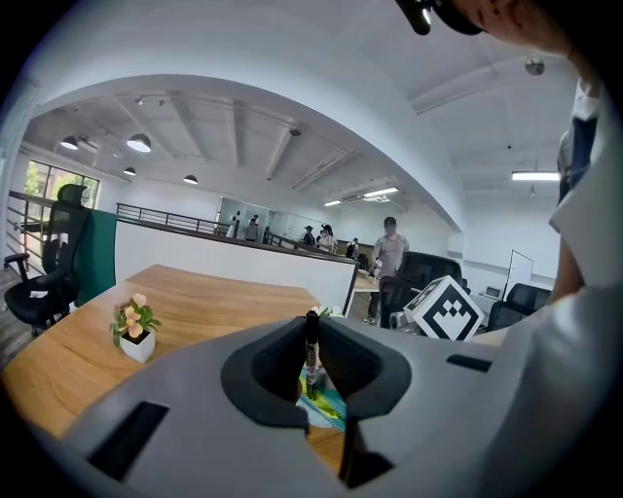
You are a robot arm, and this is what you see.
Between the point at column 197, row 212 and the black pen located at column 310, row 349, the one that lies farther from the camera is the point at column 197, row 212.
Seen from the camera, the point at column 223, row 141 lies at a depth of 3.48 meters.
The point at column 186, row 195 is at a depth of 4.37 meters.
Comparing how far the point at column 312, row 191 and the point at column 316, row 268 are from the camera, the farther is the point at column 312, row 191.
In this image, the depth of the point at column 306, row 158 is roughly 3.98 meters.
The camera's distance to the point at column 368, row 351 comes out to 0.06 meters.
